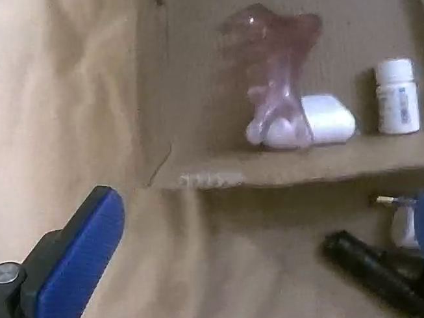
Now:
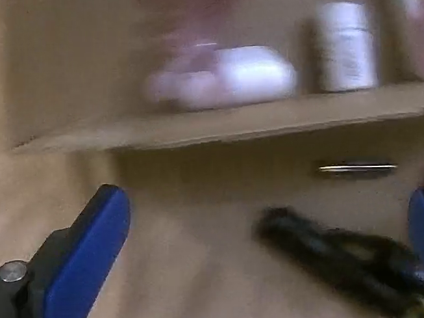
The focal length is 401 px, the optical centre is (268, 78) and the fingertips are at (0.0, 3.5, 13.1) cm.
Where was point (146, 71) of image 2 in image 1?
[235, 116]
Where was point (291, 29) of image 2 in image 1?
[354, 80]
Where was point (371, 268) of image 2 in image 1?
[412, 284]
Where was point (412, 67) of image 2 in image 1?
out of view
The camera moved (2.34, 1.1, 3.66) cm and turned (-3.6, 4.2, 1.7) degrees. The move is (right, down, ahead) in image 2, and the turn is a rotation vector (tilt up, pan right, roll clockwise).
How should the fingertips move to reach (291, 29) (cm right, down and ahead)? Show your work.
Same point in image 1: (354, 80)
Lens distortion: small
Corrected for the turn = (354, 80) rotated by (3.6, -4.2, -1.7) degrees = (323, 53)
Disparity in x = 323 - 291 = 32 px
Pixels from centre = 323 - 268 = 55 px
Depth = (focal length * move right - pixels from centre * move ahead) / disparity = (401 * 2.34 - 55 * 3.66) / 32 = (938.34 - 201.3) / 32 = 737.04 / 32 = 23.0 cm
Right of the camera = (x - centre x) * depth / focal length = (291 - 268) * 23.0 / 401 = 1.3 cm
Down from the camera = (y - centre y) * depth / focal length = (29 - 78) * 23.0 / 401 = -2.8 cm
Offset = (right, down, depth) - fingertips = (1.3, -2.8, 23.0) - (0.0, 3.5, 13.1) = (1.3, -6.3, 9.9) cm
If I closed now, would that point be between the fingertips? no
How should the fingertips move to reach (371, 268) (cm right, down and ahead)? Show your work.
Same point in image 1: (412, 284)
Lens distortion: too large to triangulate
Estimated depth ~ 18.4 cm
Right of the camera ~ 5.3 cm
Down from the camera ~ 9.7 cm
Offset = (right, down, depth) - fingertips = (5.3, 9.7, 18.4) - (0.0, 3.5, 13.1) = (5.3, 6.2, 5.3) cm
If I closed now, would that point be between the fingertips? no
